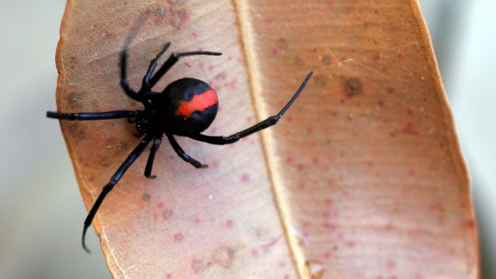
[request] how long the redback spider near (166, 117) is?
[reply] ~42 mm
